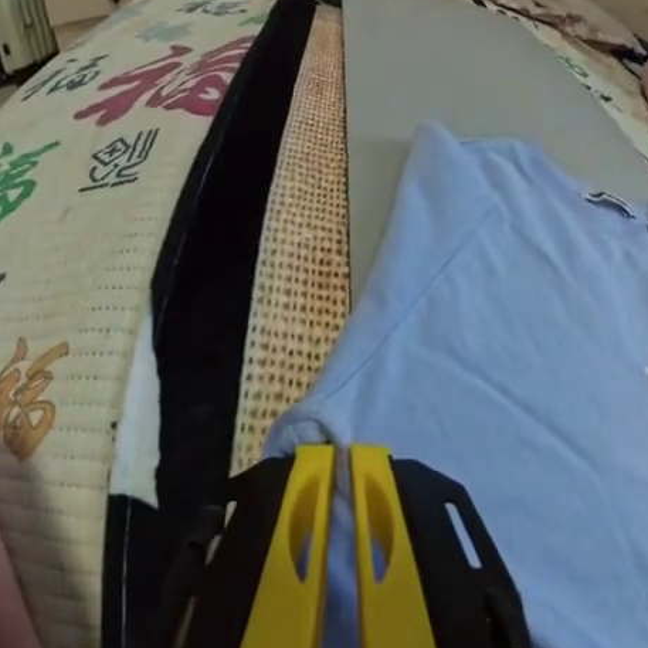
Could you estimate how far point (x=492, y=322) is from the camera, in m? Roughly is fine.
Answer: I'd estimate 0.27 meters.
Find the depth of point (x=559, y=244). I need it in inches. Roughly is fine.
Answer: The camera is 13 inches from point (x=559, y=244).
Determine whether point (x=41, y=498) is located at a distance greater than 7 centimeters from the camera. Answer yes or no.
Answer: Yes
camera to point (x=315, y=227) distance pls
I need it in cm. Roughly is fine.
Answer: Looks like 30 centimeters.
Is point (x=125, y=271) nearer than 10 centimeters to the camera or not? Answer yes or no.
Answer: No
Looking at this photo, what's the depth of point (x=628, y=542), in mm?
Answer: 190 millimeters or so.
